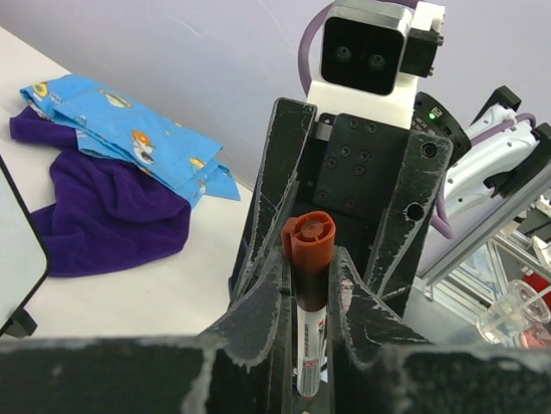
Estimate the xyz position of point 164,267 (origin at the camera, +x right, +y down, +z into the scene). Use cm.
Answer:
(-14.4, 8.0, 58.7)

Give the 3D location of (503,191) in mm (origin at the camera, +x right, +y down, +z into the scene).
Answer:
(279, -19, 505)

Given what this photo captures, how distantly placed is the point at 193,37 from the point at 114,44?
151 millimetres

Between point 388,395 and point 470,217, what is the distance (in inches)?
32.90

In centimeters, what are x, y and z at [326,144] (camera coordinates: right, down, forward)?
(2.8, -3.3, 22.9)

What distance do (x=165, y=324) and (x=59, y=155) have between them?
27.8 cm

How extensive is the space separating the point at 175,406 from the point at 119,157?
63.3 cm

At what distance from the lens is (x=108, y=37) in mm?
798

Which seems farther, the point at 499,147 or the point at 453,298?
the point at 453,298

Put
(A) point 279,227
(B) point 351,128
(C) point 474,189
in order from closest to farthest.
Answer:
(A) point 279,227, (B) point 351,128, (C) point 474,189

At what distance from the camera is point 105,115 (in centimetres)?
68.3

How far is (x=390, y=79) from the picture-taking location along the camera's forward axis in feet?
0.731

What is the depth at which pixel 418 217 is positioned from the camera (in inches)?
7.61

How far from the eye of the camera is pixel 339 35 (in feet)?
0.700

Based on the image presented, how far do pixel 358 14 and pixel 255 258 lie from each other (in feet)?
0.417

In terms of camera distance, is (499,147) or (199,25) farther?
(199,25)

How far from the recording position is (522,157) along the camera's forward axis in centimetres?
45.5

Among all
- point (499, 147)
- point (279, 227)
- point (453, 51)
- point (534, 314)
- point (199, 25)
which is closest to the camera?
point (279, 227)

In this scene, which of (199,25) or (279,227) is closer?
(279,227)

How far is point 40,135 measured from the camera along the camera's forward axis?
1.995ft

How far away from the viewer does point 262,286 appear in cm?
10.5

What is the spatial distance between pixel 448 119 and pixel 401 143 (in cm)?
8.9

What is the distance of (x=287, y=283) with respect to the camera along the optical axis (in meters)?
0.110
